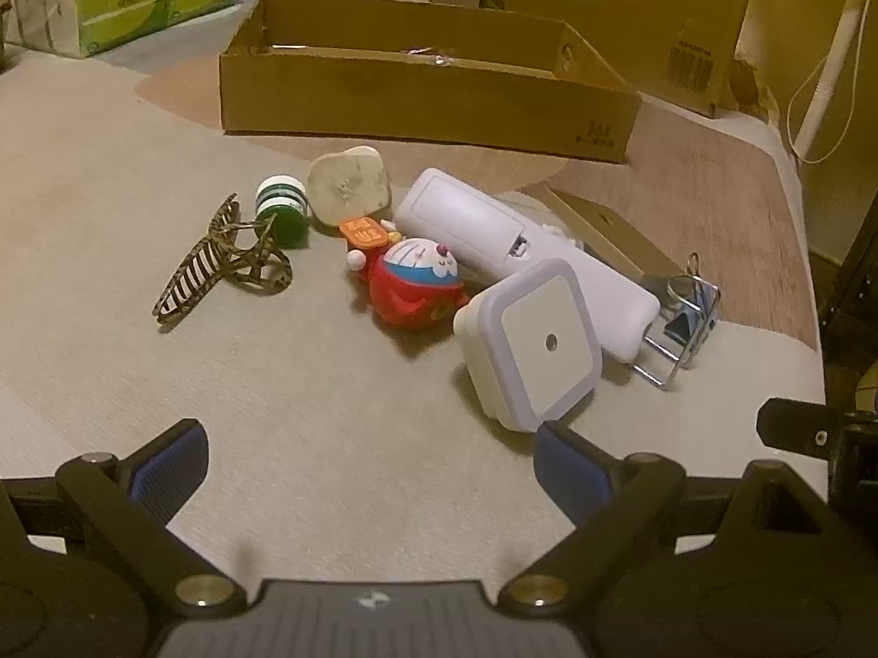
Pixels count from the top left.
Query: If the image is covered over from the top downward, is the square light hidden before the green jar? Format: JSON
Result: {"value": "no"}
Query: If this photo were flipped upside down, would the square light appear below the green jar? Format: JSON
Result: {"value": "no"}
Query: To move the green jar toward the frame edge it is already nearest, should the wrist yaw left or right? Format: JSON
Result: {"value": "right"}
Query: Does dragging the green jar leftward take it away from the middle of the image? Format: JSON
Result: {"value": "yes"}
